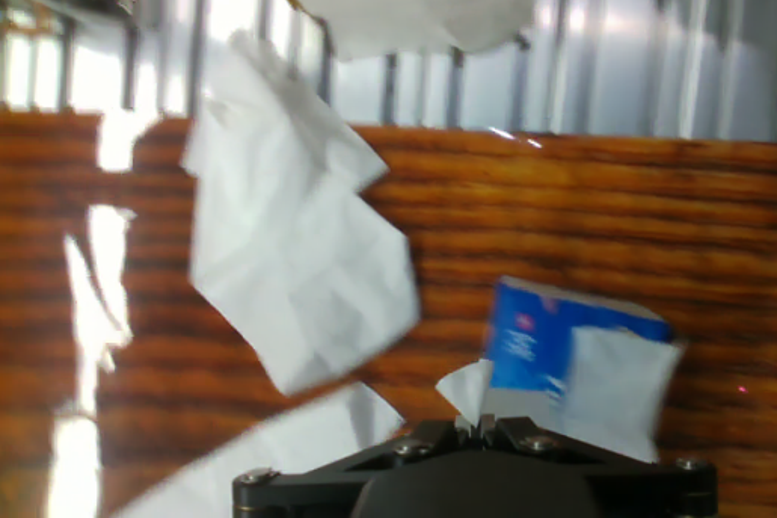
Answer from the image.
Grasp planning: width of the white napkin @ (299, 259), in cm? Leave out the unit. 17.6
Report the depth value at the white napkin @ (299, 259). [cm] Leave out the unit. 40.6
